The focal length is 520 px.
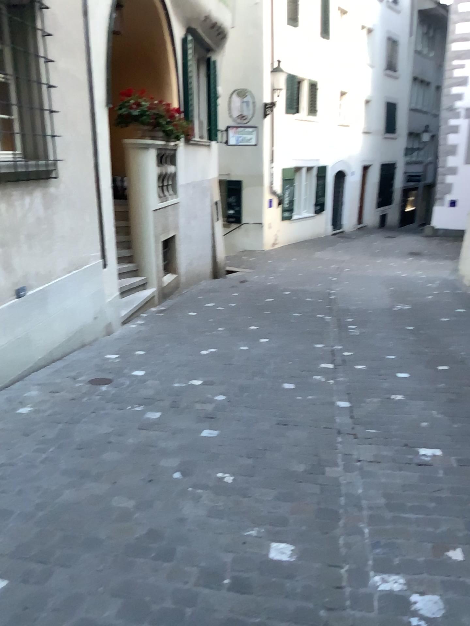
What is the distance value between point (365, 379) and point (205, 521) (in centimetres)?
248

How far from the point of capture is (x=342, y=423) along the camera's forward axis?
341 centimetres

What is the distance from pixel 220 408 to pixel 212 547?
157 centimetres

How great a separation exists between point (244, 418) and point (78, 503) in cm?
137

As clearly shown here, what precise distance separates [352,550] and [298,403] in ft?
5.63

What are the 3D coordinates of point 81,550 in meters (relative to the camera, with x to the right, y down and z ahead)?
(-0.58, 0.93, 1.97)

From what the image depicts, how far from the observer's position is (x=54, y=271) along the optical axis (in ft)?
14.1

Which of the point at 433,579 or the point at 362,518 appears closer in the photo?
the point at 433,579

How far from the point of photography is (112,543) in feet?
6.63

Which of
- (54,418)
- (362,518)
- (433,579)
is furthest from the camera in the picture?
(54,418)

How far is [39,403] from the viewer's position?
11.5ft

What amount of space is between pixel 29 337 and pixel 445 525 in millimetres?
3113

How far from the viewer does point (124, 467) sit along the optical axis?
2652 mm

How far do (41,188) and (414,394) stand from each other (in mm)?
3313

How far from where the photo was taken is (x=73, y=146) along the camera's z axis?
15.6ft

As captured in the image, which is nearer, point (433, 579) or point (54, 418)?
point (433, 579)

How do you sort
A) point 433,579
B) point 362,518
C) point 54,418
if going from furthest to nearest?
point 54,418 > point 362,518 > point 433,579

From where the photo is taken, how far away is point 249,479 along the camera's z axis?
2.60 meters

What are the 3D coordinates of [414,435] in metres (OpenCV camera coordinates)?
(1.11, 0.80, 3.19)

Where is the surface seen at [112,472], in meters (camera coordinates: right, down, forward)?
(-0.61, 0.83, 2.59)

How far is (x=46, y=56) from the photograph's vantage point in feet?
13.9

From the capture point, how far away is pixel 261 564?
6.36ft
